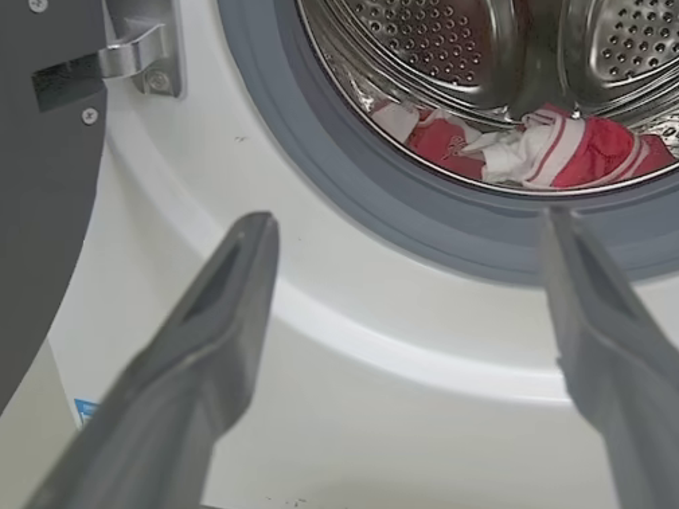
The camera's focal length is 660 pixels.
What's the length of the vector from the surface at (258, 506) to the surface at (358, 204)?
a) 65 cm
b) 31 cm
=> b) 31 cm
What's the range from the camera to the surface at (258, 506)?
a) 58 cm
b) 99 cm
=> a) 58 cm
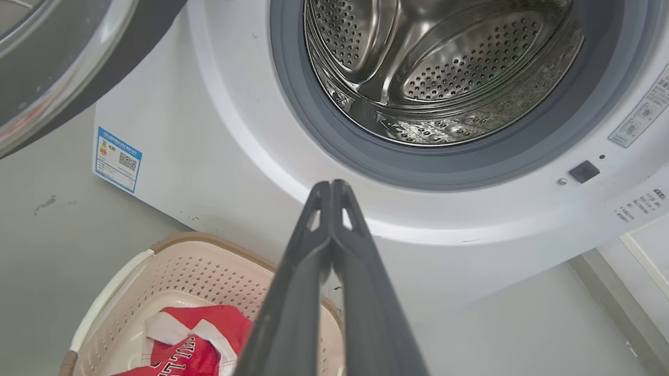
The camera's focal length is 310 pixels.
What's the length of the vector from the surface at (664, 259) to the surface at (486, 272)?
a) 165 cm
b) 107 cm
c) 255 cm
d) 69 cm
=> a) 165 cm
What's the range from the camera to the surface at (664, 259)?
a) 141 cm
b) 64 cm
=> a) 141 cm
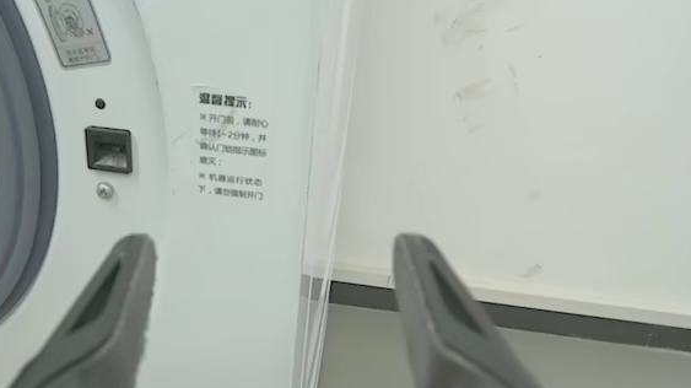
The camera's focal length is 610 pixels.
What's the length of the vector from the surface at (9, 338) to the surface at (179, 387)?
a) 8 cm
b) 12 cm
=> b) 12 cm
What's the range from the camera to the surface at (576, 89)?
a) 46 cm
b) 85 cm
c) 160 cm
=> b) 85 cm
